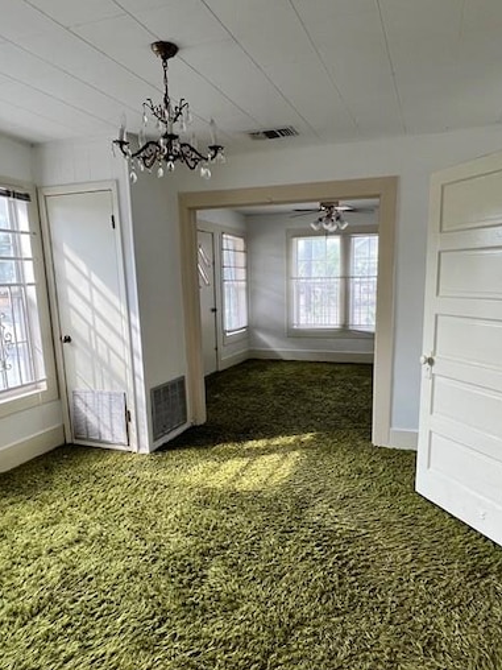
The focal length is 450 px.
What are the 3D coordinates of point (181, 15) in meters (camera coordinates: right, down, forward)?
(-0.28, -1.30, 1.96)

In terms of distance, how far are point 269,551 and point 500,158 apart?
2315 millimetres

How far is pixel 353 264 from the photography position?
7.32m

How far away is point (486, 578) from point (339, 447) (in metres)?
1.77

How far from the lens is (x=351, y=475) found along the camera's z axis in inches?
126

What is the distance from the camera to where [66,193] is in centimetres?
377

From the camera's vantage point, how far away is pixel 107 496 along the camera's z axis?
3.03 metres

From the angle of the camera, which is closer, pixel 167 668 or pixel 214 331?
pixel 167 668

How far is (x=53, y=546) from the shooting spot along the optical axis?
8.12 feet

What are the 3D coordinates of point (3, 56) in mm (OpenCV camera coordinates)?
(-1183, -1326, 2339)

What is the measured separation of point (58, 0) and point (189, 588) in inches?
98.9

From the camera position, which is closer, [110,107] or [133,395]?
[110,107]

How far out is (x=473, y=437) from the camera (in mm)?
2450

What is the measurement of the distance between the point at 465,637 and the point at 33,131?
13.3 ft

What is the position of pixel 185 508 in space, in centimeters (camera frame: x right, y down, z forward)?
(-41, 111, 283)

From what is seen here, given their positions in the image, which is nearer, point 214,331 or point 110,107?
point 110,107

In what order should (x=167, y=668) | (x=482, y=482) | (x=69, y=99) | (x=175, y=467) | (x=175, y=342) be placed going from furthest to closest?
(x=175, y=342) > (x=175, y=467) > (x=69, y=99) > (x=482, y=482) > (x=167, y=668)

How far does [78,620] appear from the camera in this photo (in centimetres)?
193

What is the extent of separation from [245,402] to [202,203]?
7.53 ft

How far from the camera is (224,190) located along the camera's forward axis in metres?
4.10

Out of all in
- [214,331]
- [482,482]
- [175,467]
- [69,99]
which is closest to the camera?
[482,482]

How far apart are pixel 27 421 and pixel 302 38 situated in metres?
3.29

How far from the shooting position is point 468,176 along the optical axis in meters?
2.44
